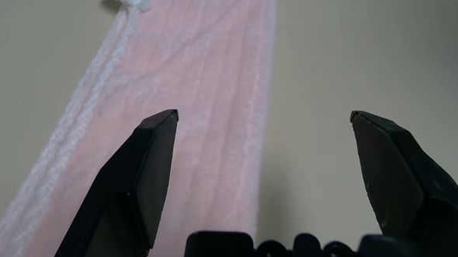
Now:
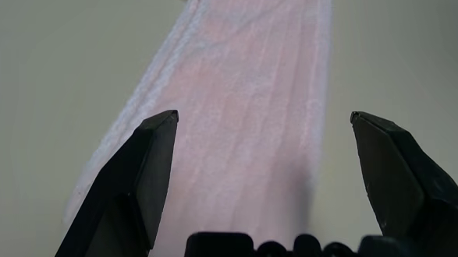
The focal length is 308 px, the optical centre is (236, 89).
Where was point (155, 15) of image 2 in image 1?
[75, 36]
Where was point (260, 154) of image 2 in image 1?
[191, 213]
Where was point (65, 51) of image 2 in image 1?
out of view
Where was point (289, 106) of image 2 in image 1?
[225, 150]
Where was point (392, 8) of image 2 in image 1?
[338, 24]
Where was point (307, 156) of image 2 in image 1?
[243, 210]
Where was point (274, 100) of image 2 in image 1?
[207, 144]
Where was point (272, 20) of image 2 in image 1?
[209, 44]
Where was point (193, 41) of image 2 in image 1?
[116, 73]
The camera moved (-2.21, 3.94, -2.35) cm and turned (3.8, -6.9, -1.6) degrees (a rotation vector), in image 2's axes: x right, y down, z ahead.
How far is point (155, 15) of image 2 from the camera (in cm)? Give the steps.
In image 1: (75, 36)
Lens distortion: small
Without the rotation = (75, 36) rotated by (-3.8, 6.9, 1.6) degrees = (122, 55)
Disparity in y = 55 − 15 = 40 px
Pixels from centre = 55 − 89 = -34 px
Depth = (focal length × move down − pixels from centre × move ahead) / disparity = (308 × 3.94 − (-34) × (-2.35)) / 40 = (1213.52 − 79.9) / 40 = 1133.62 / 40 = 28.3 cm
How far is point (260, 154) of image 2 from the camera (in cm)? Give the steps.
In image 1: (191, 213)
Lens distortion: small
Without the rotation = (191, 213) rotated by (-3.8, 6.9, 1.6) degrees = (224, 235)
Disparity in y = 235 − 154 = 81 px
Pixels from centre = 235 − 89 = 146 px
Depth = (focal length × move down − pixels from centre × move ahead) / disparity = (308 × 3.94 − 146 × (-2.35)) / 81 = (1213.52 − (-343.1)) / 81 = 1556.62 / 81 = 19.2 cm
